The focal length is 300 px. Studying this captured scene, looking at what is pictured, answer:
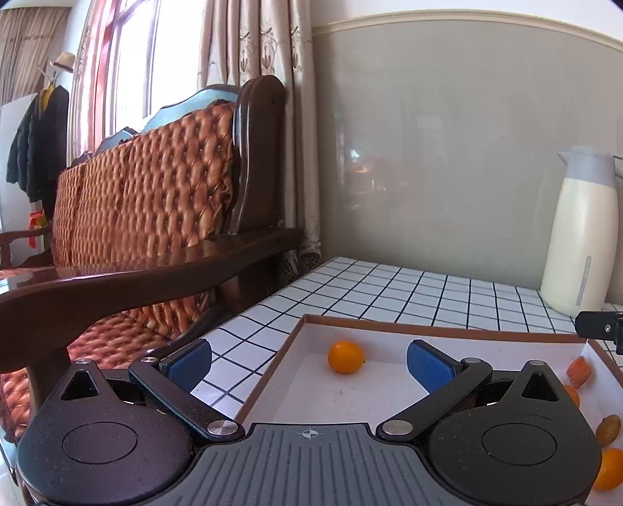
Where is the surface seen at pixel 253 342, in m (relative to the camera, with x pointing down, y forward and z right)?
(0.102, 0.325, -0.067)

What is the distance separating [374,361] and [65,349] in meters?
0.347

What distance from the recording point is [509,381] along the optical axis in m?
0.075

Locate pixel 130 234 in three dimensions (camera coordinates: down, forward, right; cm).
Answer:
(-5.6, 70.7, -49.1)

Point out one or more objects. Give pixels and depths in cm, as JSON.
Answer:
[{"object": "box", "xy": [429, 332], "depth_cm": 26.3}, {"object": "orange", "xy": [345, 355], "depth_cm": 26.2}]

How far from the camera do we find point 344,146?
627 mm

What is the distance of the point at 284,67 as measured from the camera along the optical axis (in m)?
0.578

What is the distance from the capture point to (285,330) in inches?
14.05

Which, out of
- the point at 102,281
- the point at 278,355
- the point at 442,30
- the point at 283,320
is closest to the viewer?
the point at 278,355

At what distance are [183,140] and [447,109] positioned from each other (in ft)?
1.884

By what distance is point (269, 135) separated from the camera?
58.1cm

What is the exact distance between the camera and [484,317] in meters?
0.368

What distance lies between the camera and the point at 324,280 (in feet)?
1.692

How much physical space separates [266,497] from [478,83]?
65.3cm

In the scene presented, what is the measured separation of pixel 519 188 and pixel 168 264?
612mm

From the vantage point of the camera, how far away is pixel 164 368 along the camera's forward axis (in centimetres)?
8.8

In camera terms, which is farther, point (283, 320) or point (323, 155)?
point (323, 155)

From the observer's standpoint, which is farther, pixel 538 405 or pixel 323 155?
pixel 323 155
